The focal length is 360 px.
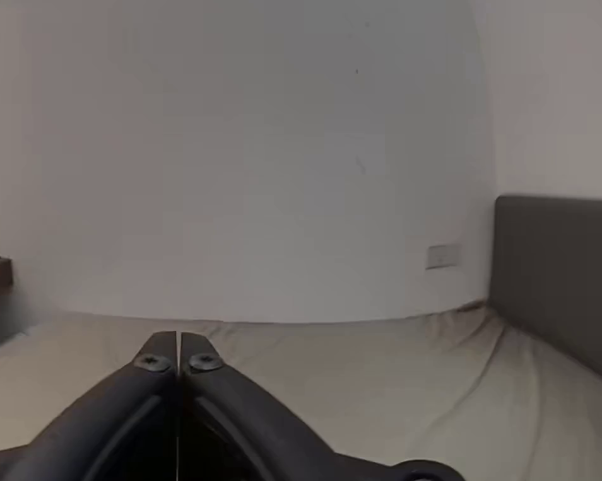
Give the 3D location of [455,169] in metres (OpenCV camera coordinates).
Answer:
(0.687, -0.272, 1.499)

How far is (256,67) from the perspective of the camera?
1.357 meters

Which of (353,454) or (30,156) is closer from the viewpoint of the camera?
(353,454)

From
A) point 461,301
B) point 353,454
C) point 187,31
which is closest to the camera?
point 353,454

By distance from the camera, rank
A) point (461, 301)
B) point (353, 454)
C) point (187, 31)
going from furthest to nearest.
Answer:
point (461, 301)
point (187, 31)
point (353, 454)

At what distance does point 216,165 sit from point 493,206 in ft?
4.108

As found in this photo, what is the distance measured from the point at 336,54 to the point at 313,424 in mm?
1333

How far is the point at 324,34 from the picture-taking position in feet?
4.468

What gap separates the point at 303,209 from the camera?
1464 millimetres

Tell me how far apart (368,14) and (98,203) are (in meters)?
1.473

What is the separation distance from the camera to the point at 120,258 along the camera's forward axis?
143.6 cm

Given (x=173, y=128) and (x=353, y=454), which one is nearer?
(x=353, y=454)

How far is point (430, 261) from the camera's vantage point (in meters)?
1.547

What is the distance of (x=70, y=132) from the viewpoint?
1.322 m

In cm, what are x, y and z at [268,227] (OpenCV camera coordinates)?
(-13.1, -5.3, 146.4)

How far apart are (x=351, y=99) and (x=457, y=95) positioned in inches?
19.71

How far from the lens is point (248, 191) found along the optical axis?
1.434 m

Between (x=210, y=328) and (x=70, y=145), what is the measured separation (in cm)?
103.8

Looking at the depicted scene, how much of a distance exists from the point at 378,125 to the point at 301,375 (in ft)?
3.248

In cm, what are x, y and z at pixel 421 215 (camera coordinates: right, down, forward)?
(51.6, -8.8, 151.3)

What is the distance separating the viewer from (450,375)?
1070 millimetres

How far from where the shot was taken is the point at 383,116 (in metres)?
1.436

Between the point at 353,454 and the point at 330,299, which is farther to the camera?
the point at 330,299
